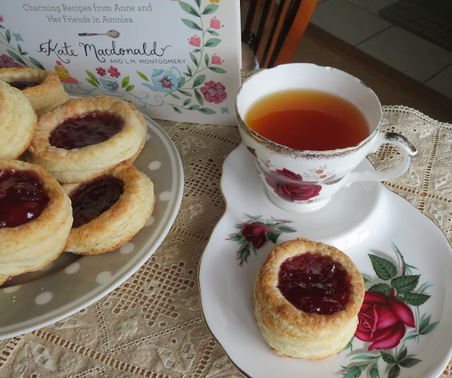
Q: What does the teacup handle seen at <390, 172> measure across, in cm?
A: Somewhere near 2.6 centimeters.
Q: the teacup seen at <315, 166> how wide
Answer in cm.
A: Looks like 9.1 centimeters.
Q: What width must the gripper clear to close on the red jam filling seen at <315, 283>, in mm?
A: Maybe 40 millimeters.
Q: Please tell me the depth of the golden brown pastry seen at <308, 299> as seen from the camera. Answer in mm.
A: Approximately 328 millimeters.
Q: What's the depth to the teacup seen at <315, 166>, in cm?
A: 35.4 centimeters from the camera.
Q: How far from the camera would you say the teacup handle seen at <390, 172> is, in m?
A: Looks like 0.383 meters.
